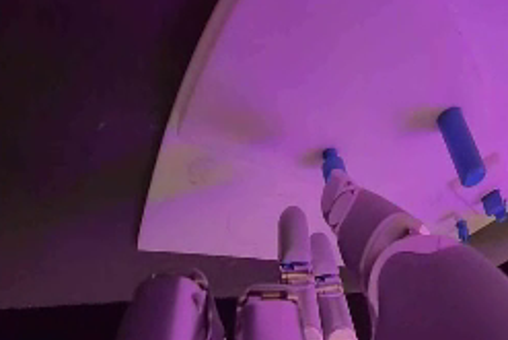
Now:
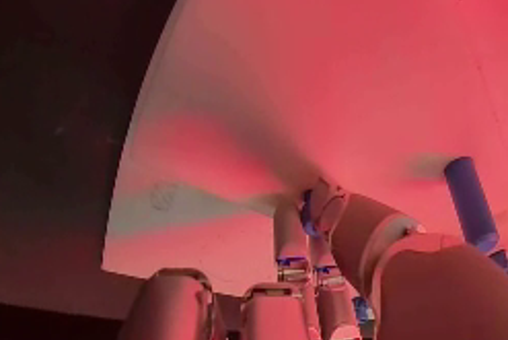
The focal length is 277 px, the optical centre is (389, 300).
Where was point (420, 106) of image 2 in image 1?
[413, 70]
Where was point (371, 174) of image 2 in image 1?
[376, 130]
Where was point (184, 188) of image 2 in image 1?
[217, 162]
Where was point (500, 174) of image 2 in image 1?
[487, 119]
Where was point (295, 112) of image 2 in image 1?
[312, 86]
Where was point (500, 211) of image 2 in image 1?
[490, 153]
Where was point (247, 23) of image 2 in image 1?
[274, 21]
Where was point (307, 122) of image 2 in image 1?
[322, 93]
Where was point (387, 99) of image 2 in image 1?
[386, 68]
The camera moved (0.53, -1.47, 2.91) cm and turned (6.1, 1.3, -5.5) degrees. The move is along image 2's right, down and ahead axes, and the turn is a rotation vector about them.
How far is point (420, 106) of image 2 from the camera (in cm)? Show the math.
In image 1: (413, 70)
Lens distortion: too large to triangulate
Estimated depth ≈ 11.4 cm
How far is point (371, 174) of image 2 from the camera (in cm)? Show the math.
In image 1: (376, 130)
Lens distortion: too large to triangulate
Estimated depth ≈ 14.5 cm
